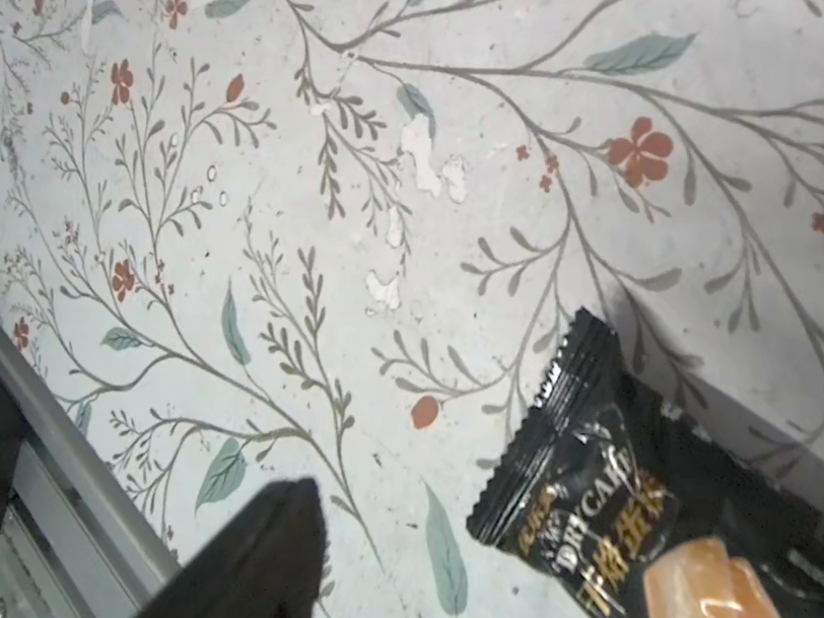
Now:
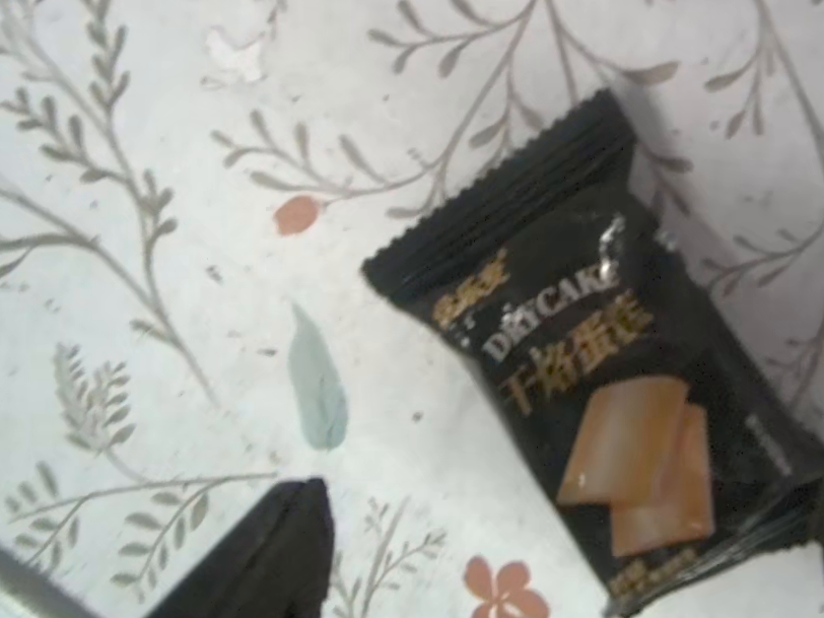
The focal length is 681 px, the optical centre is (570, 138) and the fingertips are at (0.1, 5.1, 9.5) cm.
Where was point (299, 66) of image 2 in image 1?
[420, 294]
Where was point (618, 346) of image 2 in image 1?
[652, 524]
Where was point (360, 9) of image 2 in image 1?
[455, 248]
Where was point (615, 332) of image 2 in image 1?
[646, 511]
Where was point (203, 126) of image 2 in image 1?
[366, 344]
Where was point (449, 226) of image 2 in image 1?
[520, 450]
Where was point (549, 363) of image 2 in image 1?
[604, 559]
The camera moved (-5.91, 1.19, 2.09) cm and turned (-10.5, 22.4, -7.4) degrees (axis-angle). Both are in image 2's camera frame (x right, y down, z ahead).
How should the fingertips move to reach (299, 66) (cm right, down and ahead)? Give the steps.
Match in image 1: (420, 294)
Lens distortion: small
Corrected for the turn = (420, 294) rotated by (10.5, -22.4, 7.4) degrees = (90, 139)
Parallax in x = 90 − 299 = -209 px
Pixels from centre = 90 − 570 = -480 px
Depth = (focal length × move right − pixels from centre × move ahead) / parallax = (681 × (-5.91) − (-480) × 2.09) / (-209) = (-4024.71 − (-1003.2)) / (-209) = -3021.51 / (-209) = 14.5 cm
Right of the camera = (x − centre x) × depth / focal length = (299 − 570) × 14.5 / 681 = -5.8 cm
Down from the camera = (y − centre y) × depth / focal length = (66 − 138) × 14.5 / 681 = -1.5 cm
From the fingertips = (right, down, depth) − fingertips = (-5.8, -1.5, 14.5) − (0.1, 5.1, 9.5) = (-5.9, -6.6, 5.0) cm
Between the fingers? no
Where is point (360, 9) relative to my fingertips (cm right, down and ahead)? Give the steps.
Match in image 1: (455, 248)
Lens distortion: small
Corrected for the turn = (455, 248) rotated by (10.5, -22.4, 7.4) degrees = (141, 91)
Parallax in x = 141 − 360 = -219 px
Pixels from centre = 141 − 570 = -429 px
Depth = (focal length × move right − pixels from centre × move ahead) / parallax = (681 × (-5.91) − (-429) × 2.09) / (-219) = (-4024.71 − (-896.61)) / (-219) = -3128.1 / (-219) = 14.3 cm
Right of the camera ≈ -4.4 cm
Down from the camera ≈ -2.5 cm
From the fingertips = (right, down, depth) − fingertips = (-4.4, -2.5, 14.3) − (0.1, 5.1, 9.5) = (-4.5, -7.6, 4.8) cm
Between the fingers? no
